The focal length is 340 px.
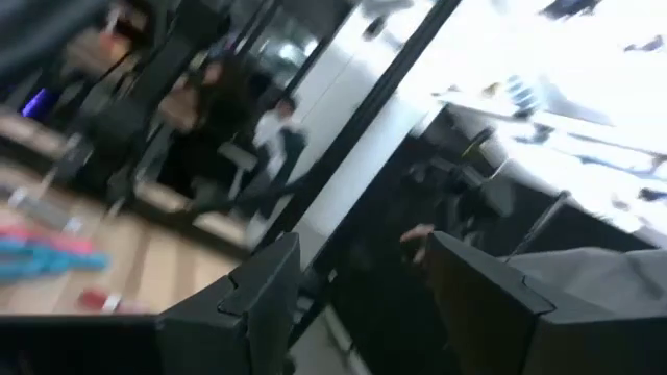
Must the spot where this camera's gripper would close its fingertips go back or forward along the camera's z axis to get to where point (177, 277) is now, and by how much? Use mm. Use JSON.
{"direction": "forward", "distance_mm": 460}

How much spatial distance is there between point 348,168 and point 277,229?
11.596ft

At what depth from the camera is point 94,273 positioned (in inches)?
18.09

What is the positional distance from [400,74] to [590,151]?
2847mm

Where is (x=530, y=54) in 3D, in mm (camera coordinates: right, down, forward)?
(1716, -1196, 2937)

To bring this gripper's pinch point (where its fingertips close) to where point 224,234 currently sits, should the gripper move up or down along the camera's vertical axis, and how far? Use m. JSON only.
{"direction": "down", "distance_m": 0.084}

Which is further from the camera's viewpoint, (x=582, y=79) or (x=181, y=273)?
(x=582, y=79)

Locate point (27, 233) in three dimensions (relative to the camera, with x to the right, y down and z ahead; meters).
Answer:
(-0.399, 0.056, 0.433)

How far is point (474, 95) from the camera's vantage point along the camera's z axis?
3.396 meters

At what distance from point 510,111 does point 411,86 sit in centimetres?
124.4

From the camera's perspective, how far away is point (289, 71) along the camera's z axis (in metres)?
3.982

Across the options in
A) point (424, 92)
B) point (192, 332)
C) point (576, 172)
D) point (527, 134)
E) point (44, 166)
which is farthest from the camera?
point (424, 92)

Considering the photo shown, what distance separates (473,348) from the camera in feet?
0.259

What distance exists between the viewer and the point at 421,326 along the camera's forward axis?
2.241 m

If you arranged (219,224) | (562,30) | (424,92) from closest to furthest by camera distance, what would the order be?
1. (219,224)
2. (562,30)
3. (424,92)

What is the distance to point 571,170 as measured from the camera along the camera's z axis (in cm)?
284.8

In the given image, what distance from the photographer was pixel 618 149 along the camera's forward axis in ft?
8.479

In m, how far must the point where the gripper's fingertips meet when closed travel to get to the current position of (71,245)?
0.521

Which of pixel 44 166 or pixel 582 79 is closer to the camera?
pixel 44 166

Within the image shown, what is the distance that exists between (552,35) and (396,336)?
8.684 feet

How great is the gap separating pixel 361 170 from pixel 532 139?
1.798 m

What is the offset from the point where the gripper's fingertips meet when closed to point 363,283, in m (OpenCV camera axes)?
(0.215, 0.742, 2.650)

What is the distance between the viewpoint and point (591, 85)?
2735 mm

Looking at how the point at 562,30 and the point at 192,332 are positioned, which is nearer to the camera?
the point at 192,332

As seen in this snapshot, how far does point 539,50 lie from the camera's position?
112.27 inches

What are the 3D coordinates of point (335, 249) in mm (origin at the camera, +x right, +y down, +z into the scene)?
(-5, 544, 3134)

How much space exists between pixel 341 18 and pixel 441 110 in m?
1.649
